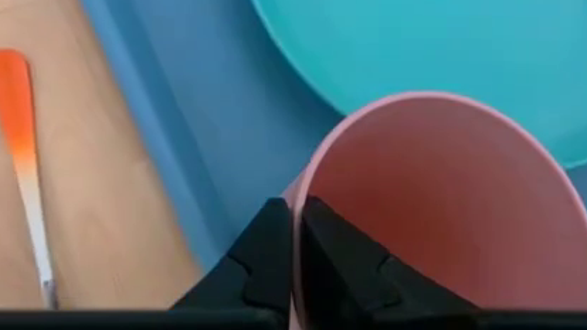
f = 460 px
Prompt: Need the closer of the surface at (194, 242) and the cup at pixel (448, 220) to the camera.
Response: cup at pixel (448, 220)

Prompt: From where this photo was taken, how far away is the surface at (108, 150) in inches? Digits only.
Response: 8.2

Prompt: farther from camera: the surface at (548, 220) than the surface at (565, 94)?
Response: no

